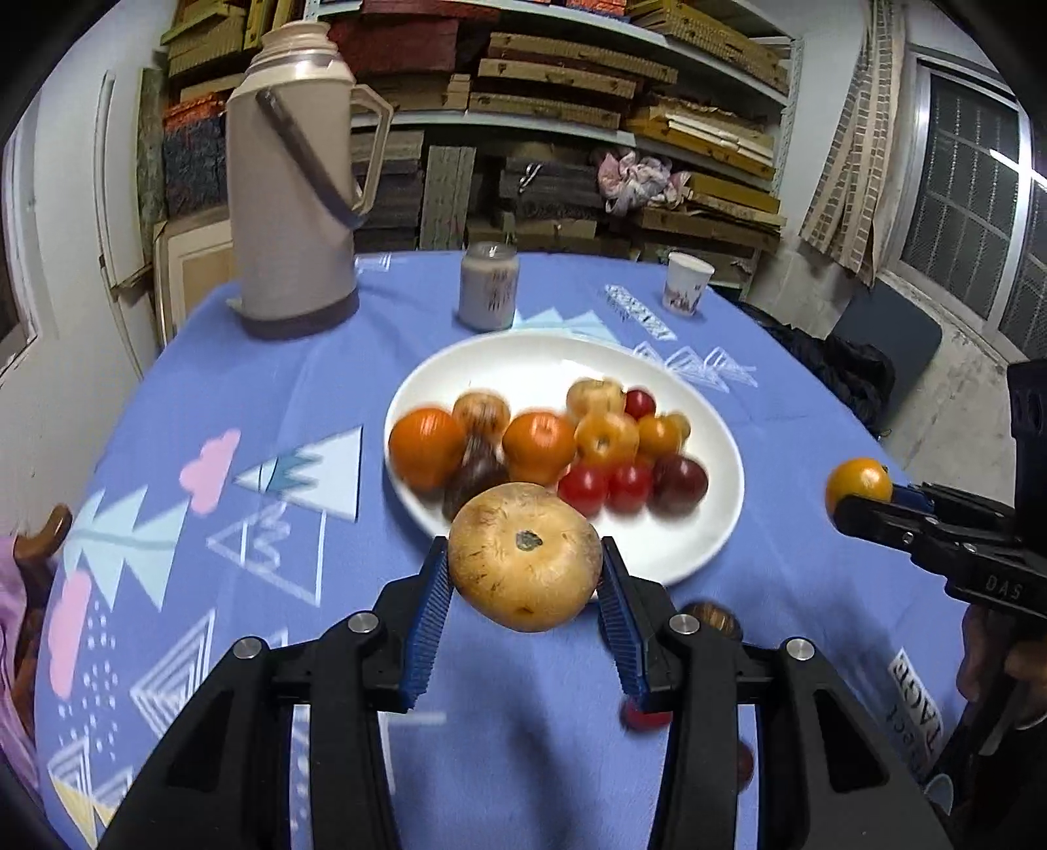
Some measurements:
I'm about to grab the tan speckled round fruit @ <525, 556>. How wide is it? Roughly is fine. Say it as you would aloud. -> forty-three millimetres
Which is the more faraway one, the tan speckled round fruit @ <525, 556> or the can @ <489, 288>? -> the can
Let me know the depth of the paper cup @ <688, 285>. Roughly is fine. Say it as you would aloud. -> five hundred twenty-three millimetres
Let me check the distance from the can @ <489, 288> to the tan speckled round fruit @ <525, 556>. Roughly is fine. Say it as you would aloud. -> three hundred sixty millimetres
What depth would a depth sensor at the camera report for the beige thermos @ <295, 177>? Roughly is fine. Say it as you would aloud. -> two hundred eighty-three millimetres
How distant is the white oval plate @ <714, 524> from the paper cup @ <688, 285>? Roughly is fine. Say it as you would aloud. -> four hundred nineteen millimetres
